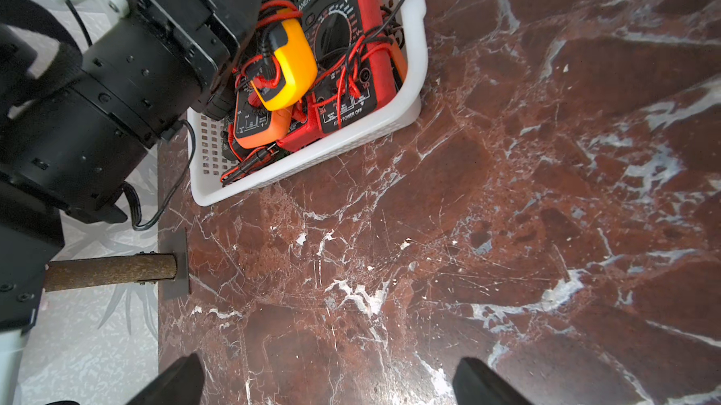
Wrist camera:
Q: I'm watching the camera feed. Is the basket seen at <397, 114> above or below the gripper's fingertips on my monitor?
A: above
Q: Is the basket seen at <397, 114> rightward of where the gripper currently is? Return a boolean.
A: true
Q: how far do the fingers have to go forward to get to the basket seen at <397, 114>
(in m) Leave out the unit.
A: 0.147
